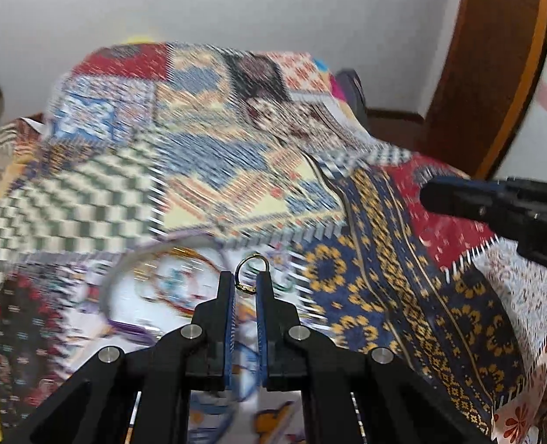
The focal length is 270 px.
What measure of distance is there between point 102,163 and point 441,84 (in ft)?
7.454

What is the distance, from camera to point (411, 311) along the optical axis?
221 millimetres

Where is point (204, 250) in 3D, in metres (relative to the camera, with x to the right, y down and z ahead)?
(-0.051, 0.021, 0.194)

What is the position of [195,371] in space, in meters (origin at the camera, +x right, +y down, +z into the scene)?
(-0.021, 0.044, 0.067)

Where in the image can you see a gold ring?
(250, 273)

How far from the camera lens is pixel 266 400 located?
0.497ft

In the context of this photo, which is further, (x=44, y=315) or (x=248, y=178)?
(x=248, y=178)

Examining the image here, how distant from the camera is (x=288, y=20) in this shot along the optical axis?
1.149 meters

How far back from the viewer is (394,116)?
1.916 m

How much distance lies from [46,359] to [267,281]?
19.2cm

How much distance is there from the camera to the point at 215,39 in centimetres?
112.3

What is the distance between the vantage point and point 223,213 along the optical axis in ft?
0.771

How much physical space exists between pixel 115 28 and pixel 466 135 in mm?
2245

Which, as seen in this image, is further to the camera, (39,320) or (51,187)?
(51,187)

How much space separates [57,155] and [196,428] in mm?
447

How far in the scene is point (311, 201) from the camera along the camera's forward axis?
259 millimetres

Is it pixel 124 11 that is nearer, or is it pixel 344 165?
pixel 344 165

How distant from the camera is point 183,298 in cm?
17.0
